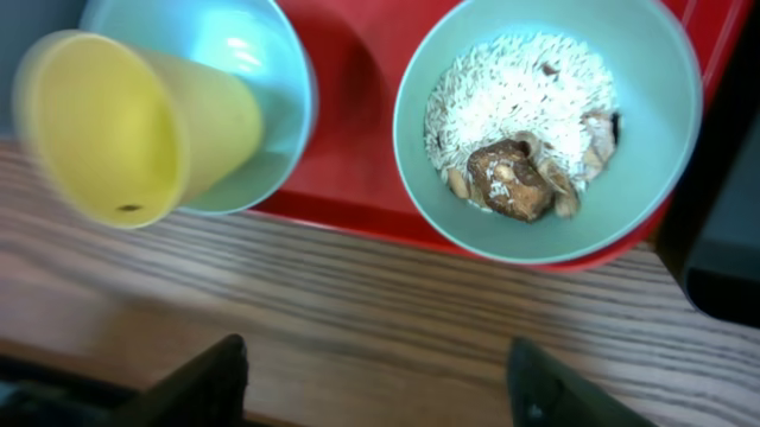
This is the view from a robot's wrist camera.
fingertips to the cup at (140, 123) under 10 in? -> Yep
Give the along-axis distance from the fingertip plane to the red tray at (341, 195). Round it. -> Looks like 15 cm.
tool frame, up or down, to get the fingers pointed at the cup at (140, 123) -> Move the gripper up.
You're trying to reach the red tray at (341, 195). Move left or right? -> The answer is left.
